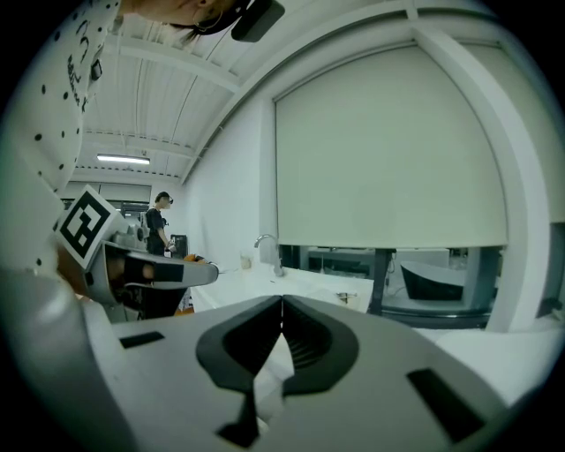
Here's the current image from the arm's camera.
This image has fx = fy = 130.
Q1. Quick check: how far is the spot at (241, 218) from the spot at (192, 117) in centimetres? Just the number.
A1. 196.2

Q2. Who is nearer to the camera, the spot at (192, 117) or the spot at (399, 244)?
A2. spot at (399, 244)

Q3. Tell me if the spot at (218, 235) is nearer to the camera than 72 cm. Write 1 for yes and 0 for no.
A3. 0

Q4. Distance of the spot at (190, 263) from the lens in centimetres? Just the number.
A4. 13.1

